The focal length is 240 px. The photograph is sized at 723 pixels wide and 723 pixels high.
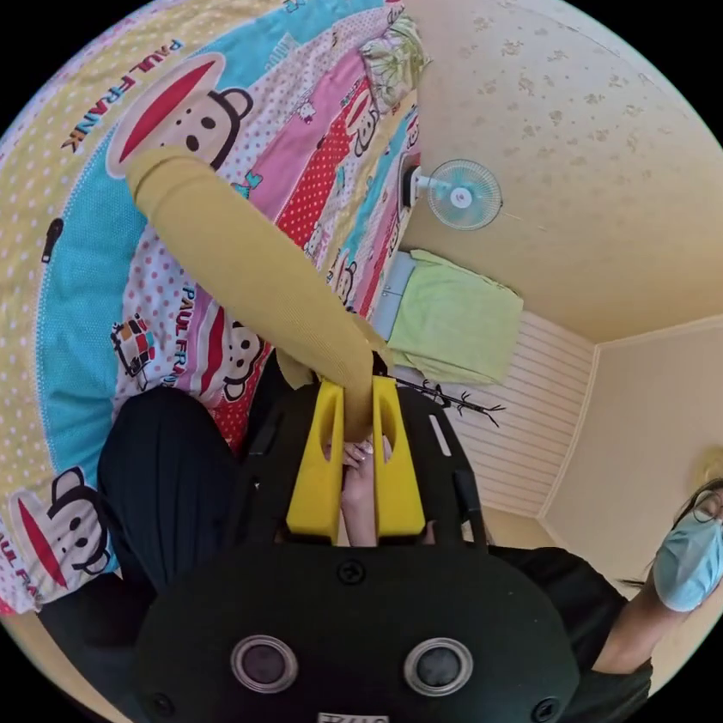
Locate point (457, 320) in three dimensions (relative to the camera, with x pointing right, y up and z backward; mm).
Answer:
(712, 312, -1722)

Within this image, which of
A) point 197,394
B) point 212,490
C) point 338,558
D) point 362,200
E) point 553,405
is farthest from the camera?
point 553,405

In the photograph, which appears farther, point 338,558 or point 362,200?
point 362,200

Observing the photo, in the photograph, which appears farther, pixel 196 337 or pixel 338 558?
pixel 196 337

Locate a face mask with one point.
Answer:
(684, 555)

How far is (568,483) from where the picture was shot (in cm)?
163.4

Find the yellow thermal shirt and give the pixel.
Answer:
[246, 264]

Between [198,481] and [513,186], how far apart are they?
4.684 ft

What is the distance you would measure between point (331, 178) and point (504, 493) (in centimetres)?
262.6

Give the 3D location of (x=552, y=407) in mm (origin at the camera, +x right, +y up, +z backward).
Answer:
(1811, -395, -1842)

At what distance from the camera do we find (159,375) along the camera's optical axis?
0.714 ft

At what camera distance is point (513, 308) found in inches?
67.07

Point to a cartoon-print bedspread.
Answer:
[75, 247]

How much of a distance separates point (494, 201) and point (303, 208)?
79.8 cm

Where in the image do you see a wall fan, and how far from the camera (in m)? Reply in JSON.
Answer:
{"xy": [461, 195], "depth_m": 0.794}

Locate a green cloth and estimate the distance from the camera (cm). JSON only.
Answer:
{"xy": [453, 320], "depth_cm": 172.3}

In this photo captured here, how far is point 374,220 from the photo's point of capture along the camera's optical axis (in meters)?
0.712

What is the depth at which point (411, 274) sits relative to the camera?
1741 millimetres

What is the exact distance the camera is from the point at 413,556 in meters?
0.045

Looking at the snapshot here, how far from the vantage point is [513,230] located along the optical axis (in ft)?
3.661

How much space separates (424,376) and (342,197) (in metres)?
1.608

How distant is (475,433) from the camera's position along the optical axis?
194.5 cm
